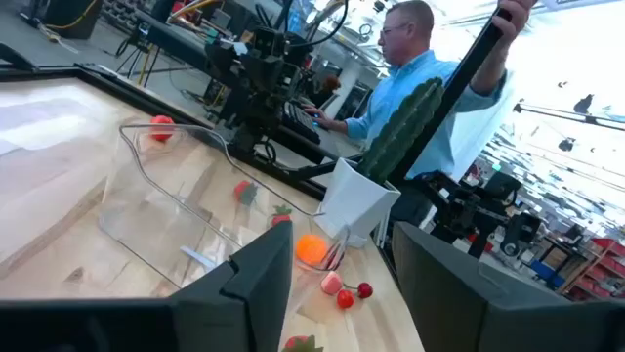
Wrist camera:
Where's the fruit seen at (346,296) relative to you, gripper frame, all three ways in cm?
=> right 2.5, down 19.8 and forward 20.1
